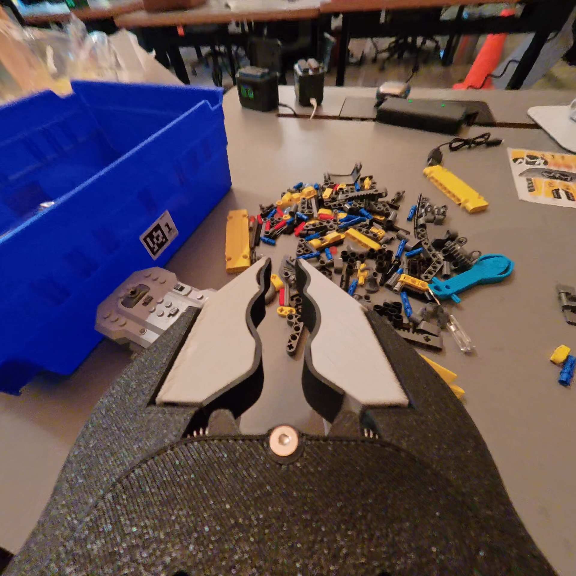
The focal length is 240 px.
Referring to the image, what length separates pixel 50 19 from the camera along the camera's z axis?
148.2 centimetres

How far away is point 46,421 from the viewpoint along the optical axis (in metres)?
0.165

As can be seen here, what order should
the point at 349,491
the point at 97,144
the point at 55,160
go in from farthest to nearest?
the point at 97,144 → the point at 55,160 → the point at 349,491

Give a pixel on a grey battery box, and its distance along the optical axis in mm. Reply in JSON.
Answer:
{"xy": [146, 305], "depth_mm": 172}

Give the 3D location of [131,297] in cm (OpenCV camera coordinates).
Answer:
(-11.2, 0.7, 17.3)

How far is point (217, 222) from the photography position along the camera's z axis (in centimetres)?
28.2

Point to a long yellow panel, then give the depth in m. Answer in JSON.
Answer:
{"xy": [237, 241], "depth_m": 0.249}

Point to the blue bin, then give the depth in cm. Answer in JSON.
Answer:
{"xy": [109, 202], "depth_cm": 16.7}

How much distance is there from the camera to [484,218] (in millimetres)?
261

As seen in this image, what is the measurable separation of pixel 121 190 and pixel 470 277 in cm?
28.2

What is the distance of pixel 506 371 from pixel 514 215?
0.621 ft

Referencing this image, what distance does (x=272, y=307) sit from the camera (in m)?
0.209

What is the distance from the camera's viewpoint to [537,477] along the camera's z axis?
0.442ft

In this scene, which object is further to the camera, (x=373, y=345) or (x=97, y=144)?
(x=97, y=144)

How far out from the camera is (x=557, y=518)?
0.125m

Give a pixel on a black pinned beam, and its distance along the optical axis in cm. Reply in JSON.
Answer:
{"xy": [294, 333], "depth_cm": 18.5}

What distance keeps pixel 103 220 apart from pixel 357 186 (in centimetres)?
26.4

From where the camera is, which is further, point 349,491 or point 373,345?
point 373,345

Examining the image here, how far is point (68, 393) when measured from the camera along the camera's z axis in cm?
17.5

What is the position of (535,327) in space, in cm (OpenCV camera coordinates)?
(19.0, 3.0, 18.6)

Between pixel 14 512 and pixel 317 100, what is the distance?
2.074ft
